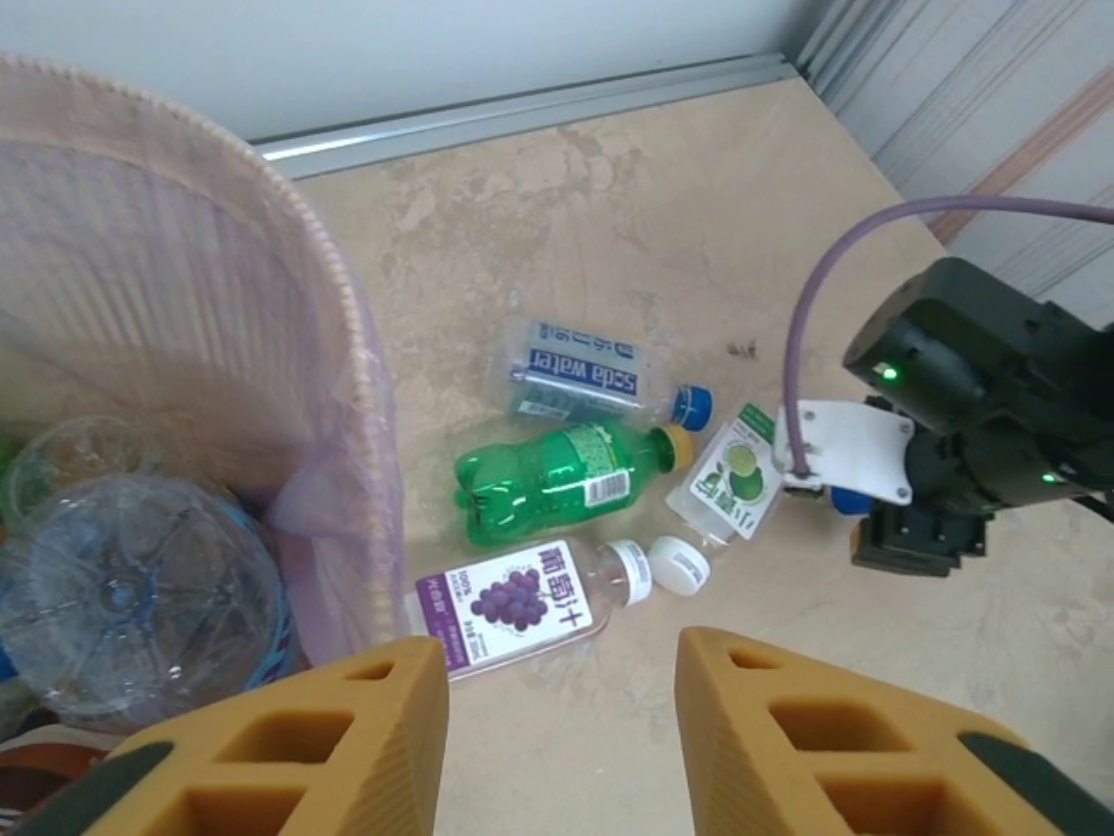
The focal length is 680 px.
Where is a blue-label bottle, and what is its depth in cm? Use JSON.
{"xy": [583, 370], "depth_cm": 44.9}
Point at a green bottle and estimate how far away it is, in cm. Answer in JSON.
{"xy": [557, 479], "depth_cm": 40.9}
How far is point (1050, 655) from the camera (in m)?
0.52
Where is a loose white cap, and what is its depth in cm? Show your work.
Pixel: (679, 565)
Endpoints: (653, 542), (700, 589)
Span in pixels = √((700 − 653)² + (589 − 542)²) = 66 px
Physical span ≈ 4.1 cm
Depth = focal length × physical span / span in pixels = 680 × 4.1 / 66 = 42.2 cm
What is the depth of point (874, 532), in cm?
40.7
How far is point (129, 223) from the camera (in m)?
0.17
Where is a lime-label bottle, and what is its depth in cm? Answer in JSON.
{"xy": [731, 479], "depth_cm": 46.1}
